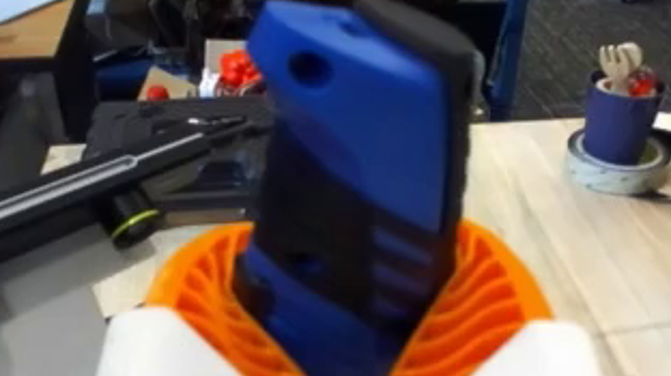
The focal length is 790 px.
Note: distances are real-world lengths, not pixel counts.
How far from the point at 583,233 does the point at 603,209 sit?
50 mm

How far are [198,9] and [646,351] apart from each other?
7.318 ft

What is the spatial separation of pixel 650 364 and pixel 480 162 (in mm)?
326

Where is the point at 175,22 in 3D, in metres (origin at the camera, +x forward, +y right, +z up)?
(2.629, -0.534, 0.552)

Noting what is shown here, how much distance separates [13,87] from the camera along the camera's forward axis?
1.514 metres

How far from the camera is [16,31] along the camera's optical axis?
1.442 meters

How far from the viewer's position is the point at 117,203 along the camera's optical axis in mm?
257

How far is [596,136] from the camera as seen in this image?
0.808m

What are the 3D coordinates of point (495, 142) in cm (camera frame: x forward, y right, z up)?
(92.6, 18.8, 5.3)

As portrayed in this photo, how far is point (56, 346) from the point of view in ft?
0.799

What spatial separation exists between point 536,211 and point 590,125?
10.7cm

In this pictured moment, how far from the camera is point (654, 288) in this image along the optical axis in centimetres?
69.8

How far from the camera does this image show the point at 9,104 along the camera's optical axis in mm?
1493

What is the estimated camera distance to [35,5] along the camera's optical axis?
4.972 ft

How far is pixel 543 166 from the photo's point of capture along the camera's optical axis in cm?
87.7

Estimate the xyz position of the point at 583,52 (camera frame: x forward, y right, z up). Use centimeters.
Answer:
(309.5, 96.9, 52.9)
